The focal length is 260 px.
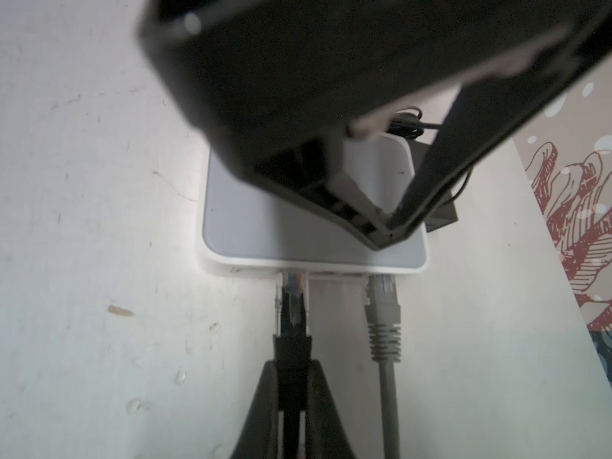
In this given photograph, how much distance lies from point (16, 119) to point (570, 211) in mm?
498

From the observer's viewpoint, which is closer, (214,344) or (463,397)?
(214,344)

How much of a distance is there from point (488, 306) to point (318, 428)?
0.641ft

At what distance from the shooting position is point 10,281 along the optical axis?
7.4 centimetres

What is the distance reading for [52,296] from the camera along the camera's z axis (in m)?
0.078

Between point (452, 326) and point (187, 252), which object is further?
point (452, 326)

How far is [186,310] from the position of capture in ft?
0.316

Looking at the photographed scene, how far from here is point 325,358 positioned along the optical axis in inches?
4.78

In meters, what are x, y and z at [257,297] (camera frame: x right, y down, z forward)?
(-0.022, 0.027, 0.112)

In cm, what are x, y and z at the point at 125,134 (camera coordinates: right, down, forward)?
(-7.5, -3.7, 10.2)

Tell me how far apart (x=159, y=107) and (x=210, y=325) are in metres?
0.093

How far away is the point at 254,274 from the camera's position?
0.115 metres

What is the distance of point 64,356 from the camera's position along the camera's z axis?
0.076 m

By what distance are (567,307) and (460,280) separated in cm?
18.2

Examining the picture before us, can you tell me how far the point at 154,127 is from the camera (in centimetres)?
10.9

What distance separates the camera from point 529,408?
194 millimetres

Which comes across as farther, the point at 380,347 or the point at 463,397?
the point at 463,397

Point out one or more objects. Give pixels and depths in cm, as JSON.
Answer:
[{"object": "switch", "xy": [228, 235], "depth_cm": 8.9}, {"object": "grey plug", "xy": [383, 305], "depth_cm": 11.2}]
